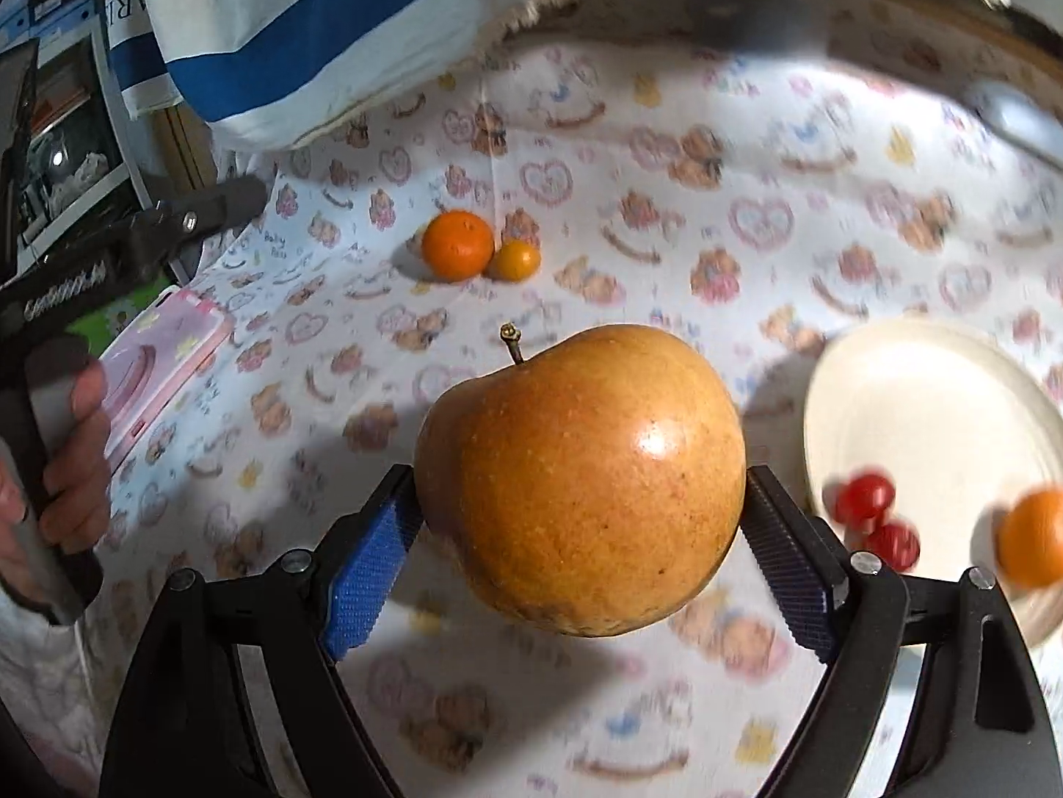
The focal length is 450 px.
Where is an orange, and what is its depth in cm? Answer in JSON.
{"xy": [456, 241], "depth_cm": 27.6}
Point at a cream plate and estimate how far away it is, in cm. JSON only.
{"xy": [925, 400], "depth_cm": 19.0}
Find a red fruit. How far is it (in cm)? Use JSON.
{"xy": [896, 540], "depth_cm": 13.0}
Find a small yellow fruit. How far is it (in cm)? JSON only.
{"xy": [517, 258], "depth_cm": 28.2}
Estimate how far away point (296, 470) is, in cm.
19.4
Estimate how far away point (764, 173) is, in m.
0.212
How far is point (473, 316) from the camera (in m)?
0.272
